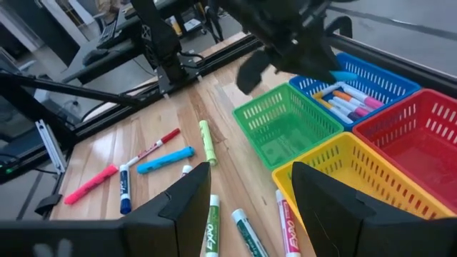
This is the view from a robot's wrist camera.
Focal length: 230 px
Q: Counting pixel rows from the top of the image, which of the yellow-green marker near (x=205, y=130) or the pink-capped marker near (x=288, y=225) has the higher row index?
A: the pink-capped marker
Q: After a quarter turn counterclockwise, is the fatter teal-labelled marker near (x=213, y=223) below or above the pink-capped marker near (x=288, y=225)?
A: below
Q: Suppose I flip the picture like a mirror. Where does the fatter teal-labelled marker near (x=213, y=223) land relative to the pink-capped marker near (x=288, y=225): right or left?
A: right
Q: Would you be wrong to say the blue basket near (x=383, y=85) is in neither the centre nor the right of the picture?
A: yes
Q: With focus locked on the yellow-green marker near (x=205, y=130), does the pink-capped marker near (x=288, y=225) sit behind the focus or in front of the focus?
A: in front of the focus
